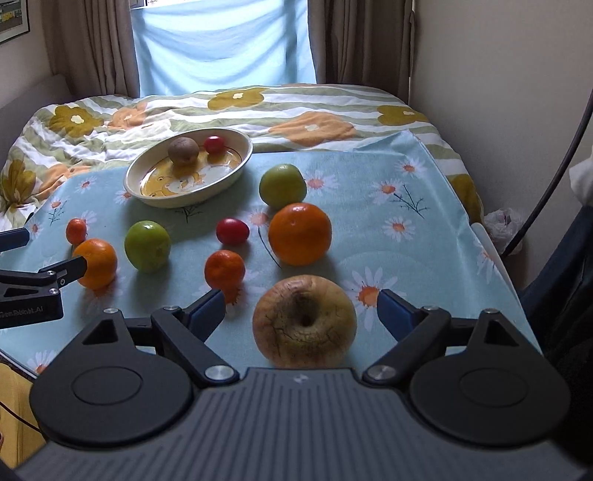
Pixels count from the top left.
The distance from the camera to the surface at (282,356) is 16.1 centimetres.
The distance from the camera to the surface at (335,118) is 93.6 centimetres.
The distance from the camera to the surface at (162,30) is 121.0 centimetres.
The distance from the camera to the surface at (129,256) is 24.9 centimetres.
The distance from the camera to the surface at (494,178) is 76.8 centimetres.
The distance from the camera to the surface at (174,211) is 33.9 centimetres.
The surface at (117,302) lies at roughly 23.8 centimetres from the camera.
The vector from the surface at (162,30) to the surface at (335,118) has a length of 129.3 centimetres.
